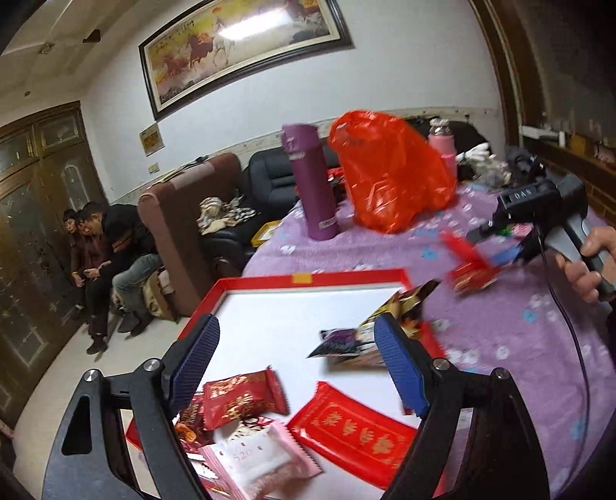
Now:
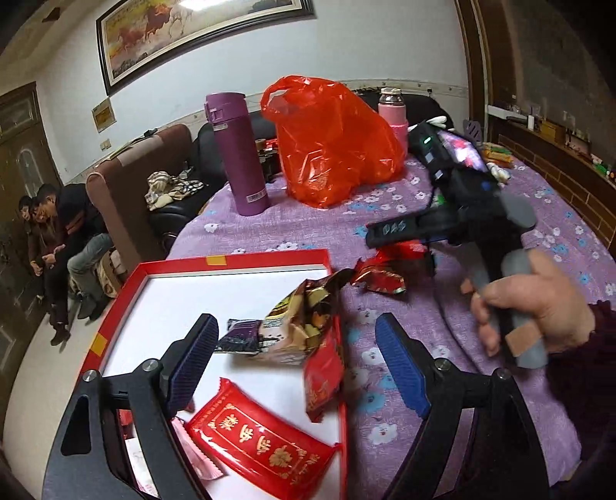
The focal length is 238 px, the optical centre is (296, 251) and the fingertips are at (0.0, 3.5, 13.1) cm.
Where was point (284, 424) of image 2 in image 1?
[384, 416]
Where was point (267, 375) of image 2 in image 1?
[361, 376]
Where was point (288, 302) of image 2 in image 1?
[387, 309]
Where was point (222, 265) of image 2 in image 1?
[306, 283]
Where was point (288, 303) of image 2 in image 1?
[386, 310]
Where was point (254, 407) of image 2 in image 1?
[355, 404]
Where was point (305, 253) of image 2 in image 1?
[384, 272]
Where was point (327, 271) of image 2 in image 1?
[406, 287]
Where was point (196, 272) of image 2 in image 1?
[279, 289]
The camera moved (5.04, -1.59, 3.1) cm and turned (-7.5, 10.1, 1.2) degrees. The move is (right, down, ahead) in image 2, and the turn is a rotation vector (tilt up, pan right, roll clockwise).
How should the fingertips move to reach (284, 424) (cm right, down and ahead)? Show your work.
Match in image 1: (384, 416)
Lens distortion: large, but it has little effect on this depth
With the camera's turn undone = (384, 416) rotated by (7.5, -10.1, -1.2) degrees = (337, 366)
Shift in y = 366 - 424 = -58 px
Pixels from centre = 366 - 251 = 115 px
Depth = (focal length · move down - pixels from centre · move ahead) / shift = (238 · (-1.59) - 115 · 3.1) / (-58) = (-378.42 - 356.5) / (-58) = -734.92 / (-58) = 12.7 cm
Right of the camera ≈ -0.8 cm
Down from the camera ≈ 11.4 cm
Offset = (right, down, depth) - fingertips = (-0.8, 11.4, 12.7) - (0.0, 3.5, 13.1) = (-0.8, 7.9, -0.4) cm
If I closed now, would that point be between the fingertips? no
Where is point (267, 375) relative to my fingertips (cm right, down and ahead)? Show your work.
Match in image 1: (361, 376)
Lens distortion: too large to triangulate
Depth ≈ 17.8 cm
Right of the camera ≈ -2.4 cm
Down from the camera ≈ 10.3 cm
Offset = (right, down, depth) - fingertips = (-2.4, 10.3, 17.8) - (0.0, 3.5, 13.1) = (-2.4, 6.8, 4.7) cm
If I closed now, would that point be between the fingertips? no
